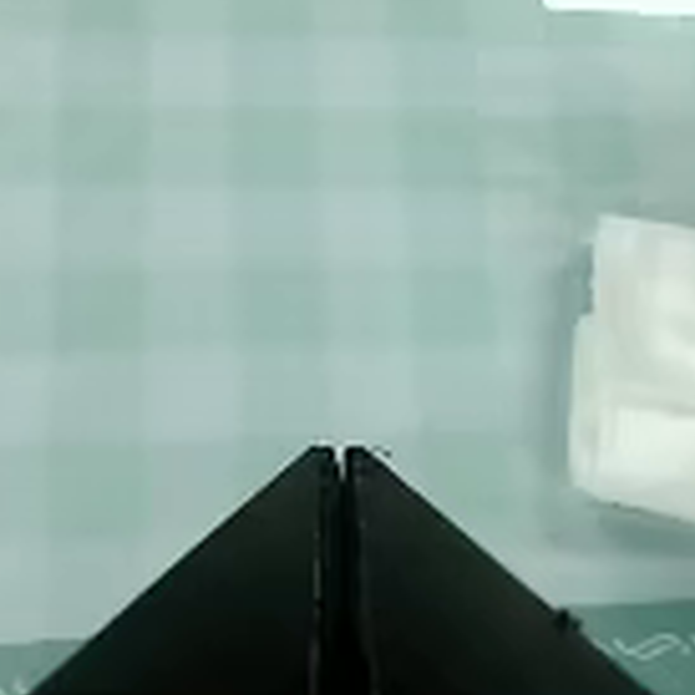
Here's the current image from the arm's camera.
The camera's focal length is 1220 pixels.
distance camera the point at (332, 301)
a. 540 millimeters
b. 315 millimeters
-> a
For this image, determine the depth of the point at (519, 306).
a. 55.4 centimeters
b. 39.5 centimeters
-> a
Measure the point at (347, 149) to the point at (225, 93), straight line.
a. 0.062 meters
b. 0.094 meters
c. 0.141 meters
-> a
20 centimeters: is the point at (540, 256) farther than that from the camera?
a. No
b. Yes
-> b
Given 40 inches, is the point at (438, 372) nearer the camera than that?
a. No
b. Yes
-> b
